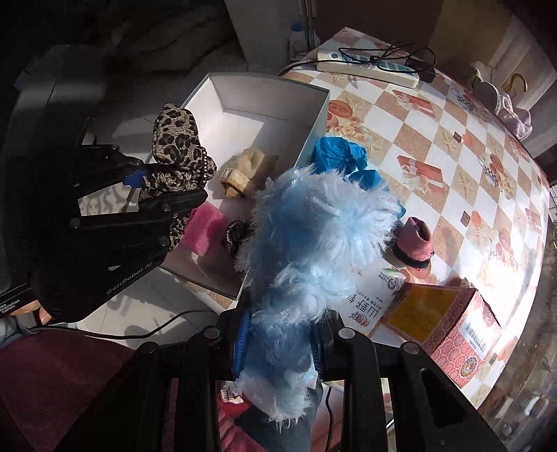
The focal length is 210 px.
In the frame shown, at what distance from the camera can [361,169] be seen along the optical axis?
27.9 cm

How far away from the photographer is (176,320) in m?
0.887

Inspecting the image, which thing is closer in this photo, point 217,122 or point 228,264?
point 228,264

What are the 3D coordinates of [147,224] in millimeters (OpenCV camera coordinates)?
(-78, -7, 109)

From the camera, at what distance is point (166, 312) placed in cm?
90.1

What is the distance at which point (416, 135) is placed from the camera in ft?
1.003

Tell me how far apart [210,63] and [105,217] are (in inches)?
66.11

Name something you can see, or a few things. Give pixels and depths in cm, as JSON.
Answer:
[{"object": "fluffy light-blue plush", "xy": [313, 236], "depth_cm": 7.6}, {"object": "pink sponge", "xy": [205, 226], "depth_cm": 29.1}, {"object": "box", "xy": [265, 101], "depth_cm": 30.4}, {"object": "cream plush", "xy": [247, 170], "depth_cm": 27.8}, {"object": "pink sock", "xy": [416, 243], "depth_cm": 22.7}, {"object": "patterned carton", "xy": [453, 327], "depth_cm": 12.8}]

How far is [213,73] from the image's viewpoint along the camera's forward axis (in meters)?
0.260

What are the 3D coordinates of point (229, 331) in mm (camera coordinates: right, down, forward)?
(-21, 40, 83)

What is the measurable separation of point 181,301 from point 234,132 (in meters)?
0.834

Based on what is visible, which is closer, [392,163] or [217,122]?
[392,163]

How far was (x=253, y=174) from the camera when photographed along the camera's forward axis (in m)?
0.279

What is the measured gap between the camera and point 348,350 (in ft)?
0.230

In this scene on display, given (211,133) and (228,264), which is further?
(211,133)

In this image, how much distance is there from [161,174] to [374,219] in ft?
0.446

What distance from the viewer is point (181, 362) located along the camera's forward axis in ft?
0.209

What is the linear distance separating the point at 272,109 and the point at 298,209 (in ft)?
1.032
